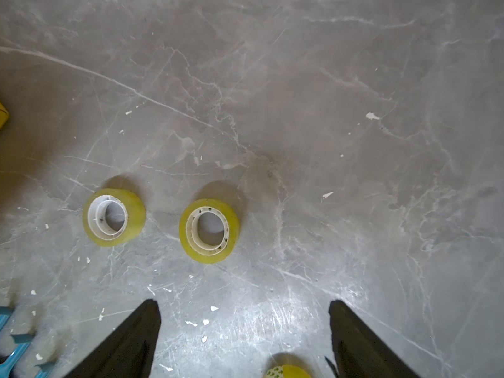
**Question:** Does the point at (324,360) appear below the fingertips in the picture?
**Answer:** Yep

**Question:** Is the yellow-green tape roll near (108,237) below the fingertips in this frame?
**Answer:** Nope

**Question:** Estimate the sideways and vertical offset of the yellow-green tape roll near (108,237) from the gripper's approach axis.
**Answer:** Left: 11.2 cm, down: 2.5 cm

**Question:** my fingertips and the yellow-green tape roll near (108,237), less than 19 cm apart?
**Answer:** Yep

